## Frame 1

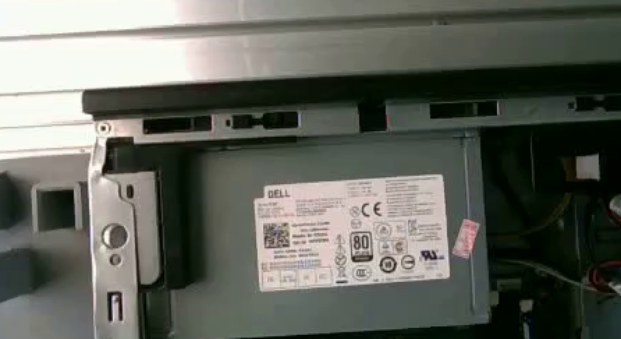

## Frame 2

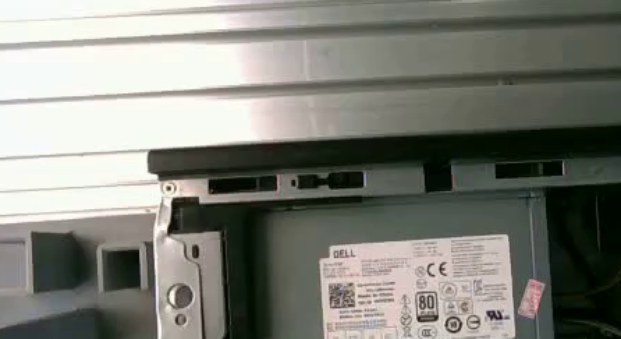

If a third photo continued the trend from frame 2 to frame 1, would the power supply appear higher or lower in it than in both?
Higher
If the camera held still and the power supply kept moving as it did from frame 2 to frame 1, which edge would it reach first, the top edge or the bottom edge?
The top edge
